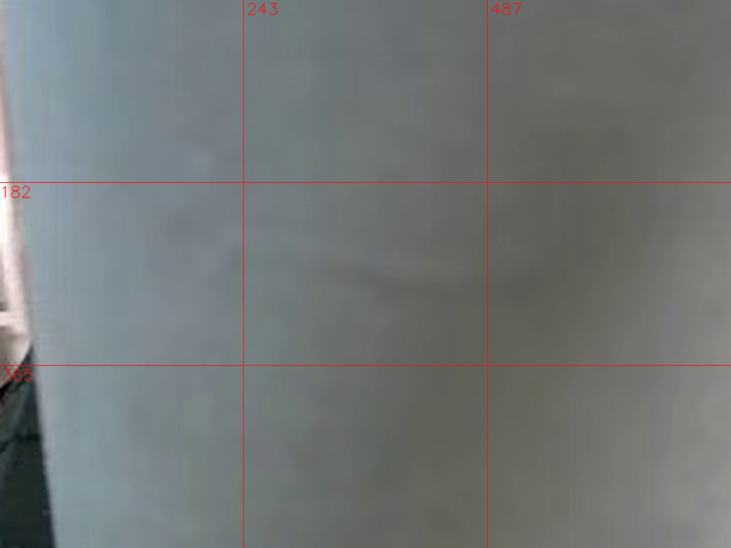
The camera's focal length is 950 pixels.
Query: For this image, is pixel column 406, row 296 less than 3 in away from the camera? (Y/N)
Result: Y.
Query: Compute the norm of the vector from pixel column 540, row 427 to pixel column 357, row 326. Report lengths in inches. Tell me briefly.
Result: ~0.4 in
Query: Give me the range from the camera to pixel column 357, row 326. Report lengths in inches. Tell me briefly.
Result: 2.0 in from the camera.
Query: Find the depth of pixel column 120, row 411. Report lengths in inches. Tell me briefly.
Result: Its depth is about 2.2 in.
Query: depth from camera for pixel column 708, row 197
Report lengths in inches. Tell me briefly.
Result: Estimated at 1.9 in.
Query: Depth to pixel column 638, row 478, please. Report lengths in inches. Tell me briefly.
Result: Around 2.1 in.
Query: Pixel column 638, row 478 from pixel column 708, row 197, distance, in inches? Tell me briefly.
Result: About 0.6 in, straight-line.
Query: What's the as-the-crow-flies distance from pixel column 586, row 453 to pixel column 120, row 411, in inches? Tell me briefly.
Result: Estimated: 1.0 in.
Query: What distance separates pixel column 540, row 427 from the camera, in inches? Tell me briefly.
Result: About 2.1 in.
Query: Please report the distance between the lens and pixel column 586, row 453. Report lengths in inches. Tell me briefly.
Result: Pixel column 586, row 453 sits about 2.1 in away.
